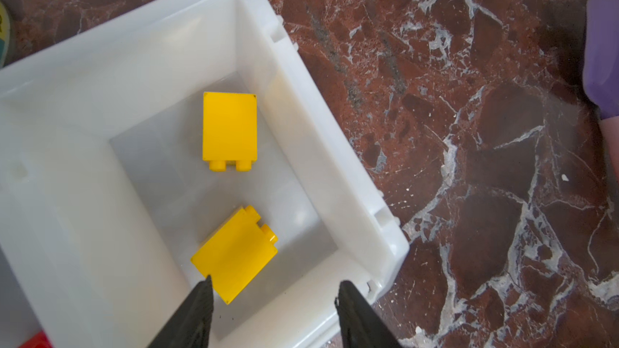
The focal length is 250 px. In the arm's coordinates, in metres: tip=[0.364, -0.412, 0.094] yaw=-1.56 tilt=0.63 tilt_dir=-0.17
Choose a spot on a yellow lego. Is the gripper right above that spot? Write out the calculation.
Yellow lego: pixel (231, 257)
Where the gripper would land: (262, 264)
Offset right in the picture ≈ -0.018 m
Offset up in the picture ≈ 0.004 m
Picture right, in the arm's axes = (cos(yaw), sin(yaw)) = (cos(-1.56), sin(-1.56)) = (0.011, -1.000)
Picture up, in the arm's axes = (-sin(yaw), cos(yaw)) = (1.000, 0.011)
Move = offset right × picture right + offset up × picture up = -0.018 × (0.011, -1.000) + 0.004 × (1.000, 0.011) = (0.004, 0.018) m
Goal = tip + move = (0.364, -0.412) + (0.004, 0.018) = (0.368, -0.394) m
Length of the move = √(0.004² + 0.018²) = 0.018 m
Lined up (within 0.02 m)? 0.018 < 0.02, so yes
